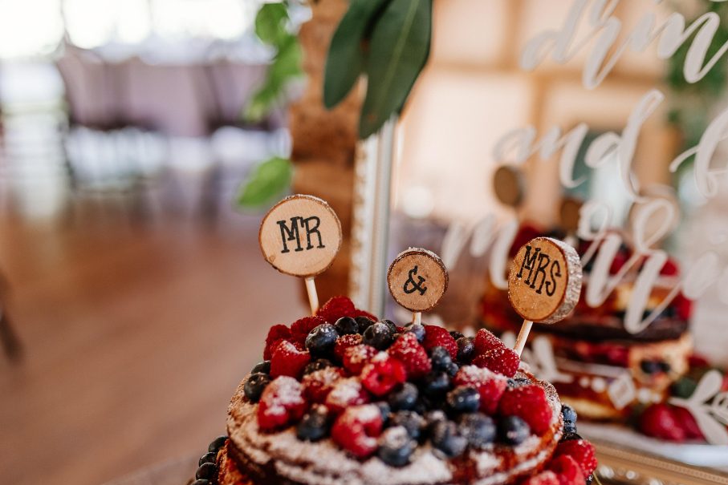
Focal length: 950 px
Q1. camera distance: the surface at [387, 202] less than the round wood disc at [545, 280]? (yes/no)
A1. no

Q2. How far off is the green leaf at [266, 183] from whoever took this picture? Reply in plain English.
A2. In camera coordinates, the green leaf at [266, 183] has a depth of 78.9 cm.

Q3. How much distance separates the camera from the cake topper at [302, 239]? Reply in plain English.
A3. The distance from the camera to the cake topper at [302, 239] comes out to 46.3 cm.

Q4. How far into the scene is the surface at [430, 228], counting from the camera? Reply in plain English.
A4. The surface at [430, 228] is at a depth of 73.5 cm.

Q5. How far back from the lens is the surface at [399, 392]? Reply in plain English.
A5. The surface at [399, 392] appears at a camera distance of 40.0 cm.

